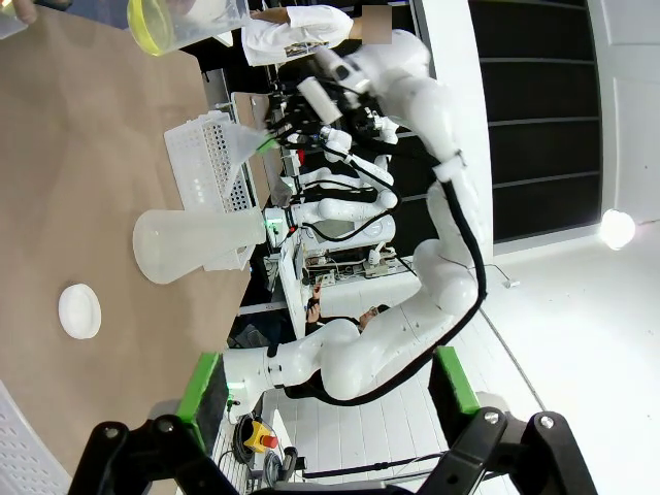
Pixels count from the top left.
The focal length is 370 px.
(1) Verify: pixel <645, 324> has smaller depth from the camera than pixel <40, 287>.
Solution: no
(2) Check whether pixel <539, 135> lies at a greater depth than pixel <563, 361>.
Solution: yes
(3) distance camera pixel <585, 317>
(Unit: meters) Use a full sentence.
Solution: From the viewpoint of this photo, pixel <585, 317> is 3.37 metres away.
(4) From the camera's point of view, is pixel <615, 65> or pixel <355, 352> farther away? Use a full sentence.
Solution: Between pixel <615, 65> and pixel <355, 352>, the one that lies farther from the camera is pixel <615, 65>.
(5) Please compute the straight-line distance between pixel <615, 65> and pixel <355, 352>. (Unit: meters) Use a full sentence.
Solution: Taking depth into account, pixel <615, 65> and pixel <355, 352> are 5.55 metres apart.
